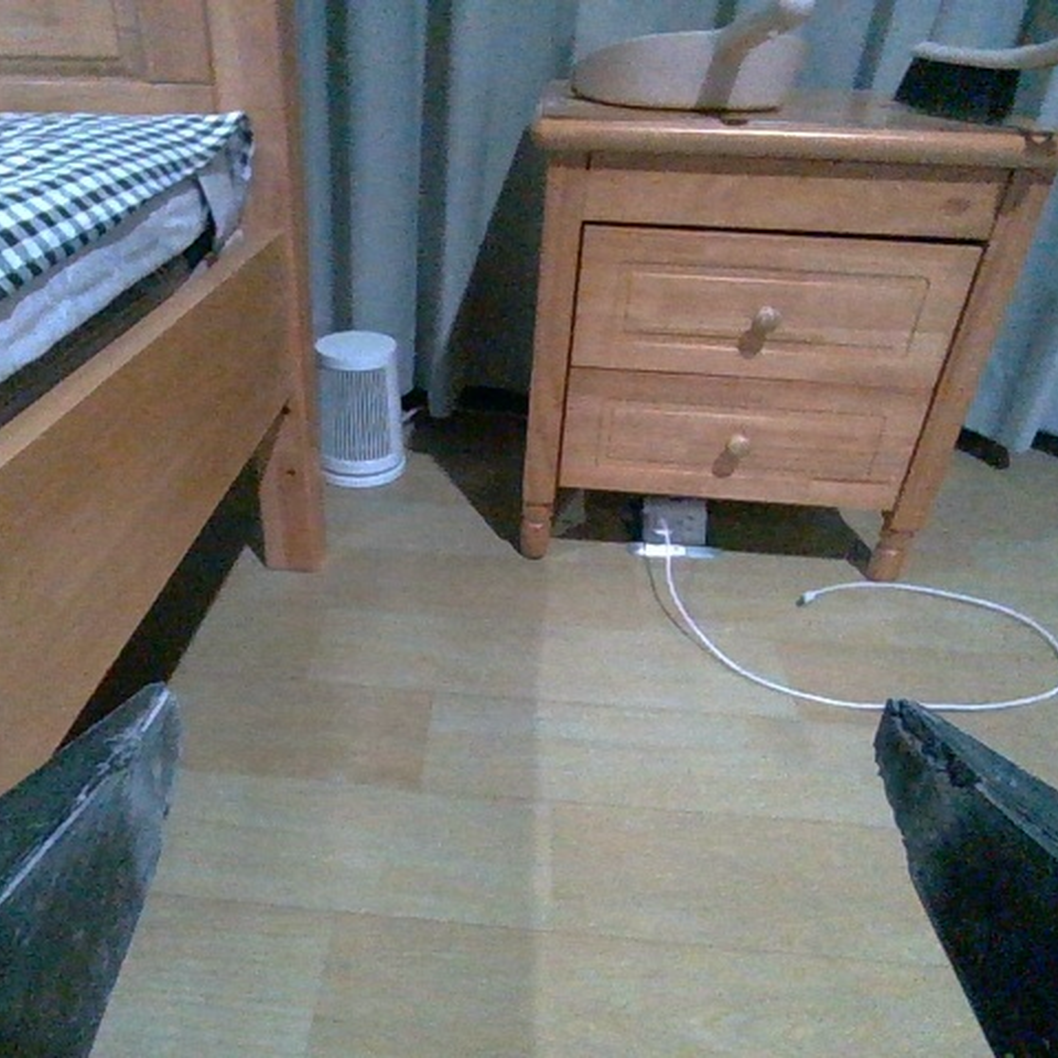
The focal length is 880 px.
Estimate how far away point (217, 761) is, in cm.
78.0
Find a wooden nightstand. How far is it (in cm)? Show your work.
Position in the image: (774, 292)
Edge pixels: (537, 315), (991, 344)
Size in the image = sqrt((991 - 537)^2 + (344 - 315)^2) = 455 px
Actual size: about 44.4 cm
Depth = focal length * actual size / size in the image = 880 * 44.4 / 455 = 85.9 cm
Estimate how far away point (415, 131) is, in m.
1.133
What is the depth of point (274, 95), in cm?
72.9
